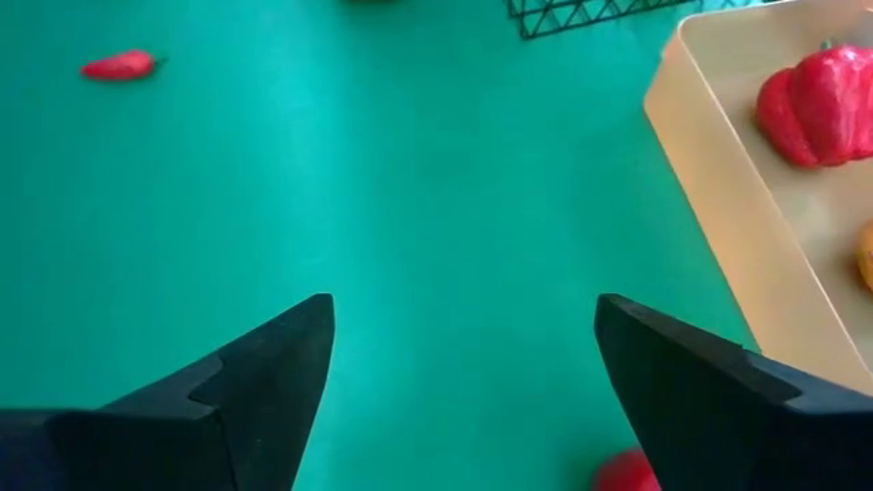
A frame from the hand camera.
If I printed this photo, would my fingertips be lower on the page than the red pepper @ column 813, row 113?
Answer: yes
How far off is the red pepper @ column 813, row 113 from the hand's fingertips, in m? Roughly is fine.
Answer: 0.32 meters
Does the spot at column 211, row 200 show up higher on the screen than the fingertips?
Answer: yes
